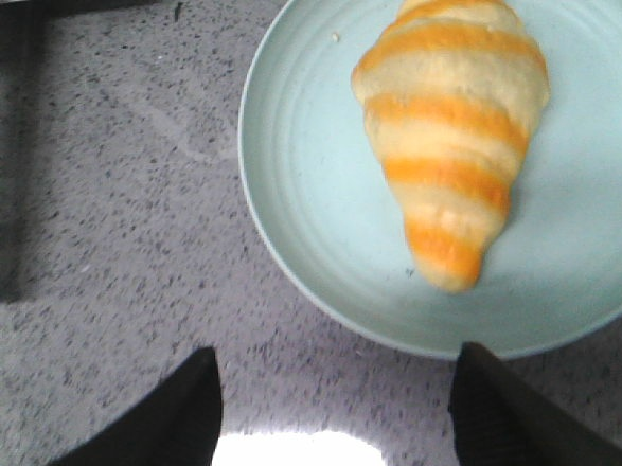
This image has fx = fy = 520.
If one arm comes in from the left edge of the photo and another from the right, which arm is farther from the pale green plate located at (589, 238), right or left?
=> left
Which direction, left or right, would a camera pan that heads away from the pale green plate located at (589, 238)?
=> left
